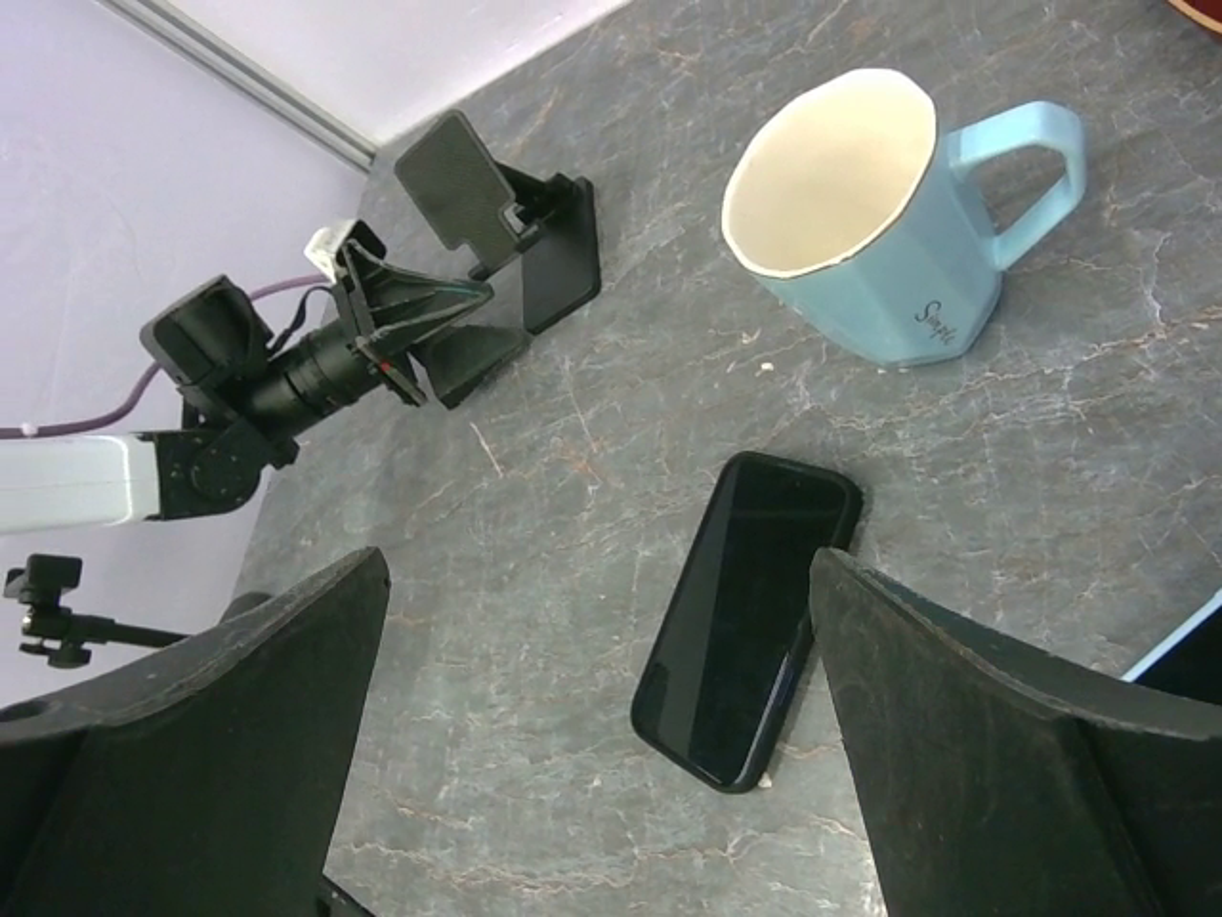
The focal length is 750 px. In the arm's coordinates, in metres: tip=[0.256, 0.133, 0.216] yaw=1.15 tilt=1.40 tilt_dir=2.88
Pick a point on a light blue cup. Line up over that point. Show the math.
Light blue cup: at (854, 214)
Going straight down, the gripper lands at: (953, 693)
Error right in the picture: about 0.030 m (as if seen from straight overhead; perspective puts the point's pixel left of the landing spot)
Error up in the picture: about 0.155 m
Picture right, in the arm's axes = (cos(yaw), sin(yaw)) = (cos(1.15), sin(1.15)) = (0.408, 0.913)
Picture up, in the arm's axes = (-sin(yaw), cos(yaw)) = (-0.913, 0.408)
Move = error right * picture right + error up * picture up = 0.030 * (0.408, 0.913) + 0.155 * (-0.913, 0.408) = (-0.129, 0.091) m
Goal = tip + move = (0.256, 0.133) + (-0.129, 0.091) = (0.127, 0.224) m
Length of the move = sqrt((-0.129)^2 + 0.091^2) = 0.158 m
Lined up before the move (within 0.02 m)? 0.158 >= 0.02, so no
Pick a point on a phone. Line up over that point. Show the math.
Phone: at (732, 648)
Going straight down, the gripper lands at: (953, 693)
Error right in the picture: about -0.090 m
Error up in the picture: about 0.030 m
Picture right, in the arm's axes = (cos(yaw), sin(yaw)) = (cos(1.15), sin(1.15)) = (0.408, 0.913)
Picture up, in the arm's axes = (-sin(yaw), cos(yaw)) = (-0.913, 0.408)
Move = error right * picture right + error up * picture up = -0.090 * (0.408, 0.913) + 0.030 * (-0.913, 0.408) = (-0.064, -0.070) m
Goal = tip + move = (0.256, 0.133) + (-0.064, -0.070) = (0.192, 0.063) m
Length of the move = sqrt((-0.064)^2 + (-0.070)^2) = 0.095 m
Lined up before the move (within 0.02 m)? 0.095 >= 0.02, so no
